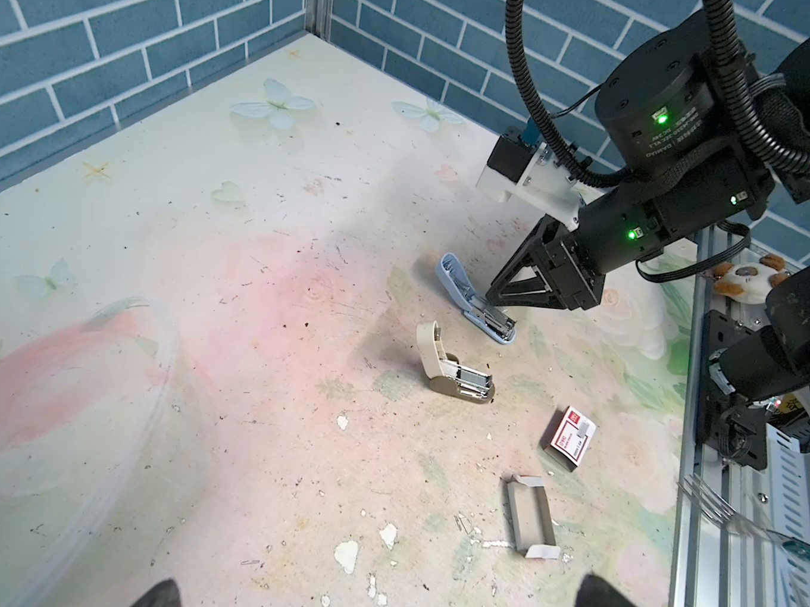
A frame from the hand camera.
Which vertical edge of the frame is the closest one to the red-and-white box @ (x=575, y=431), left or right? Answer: right
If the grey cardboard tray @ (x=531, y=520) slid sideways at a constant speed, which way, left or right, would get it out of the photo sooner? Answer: right
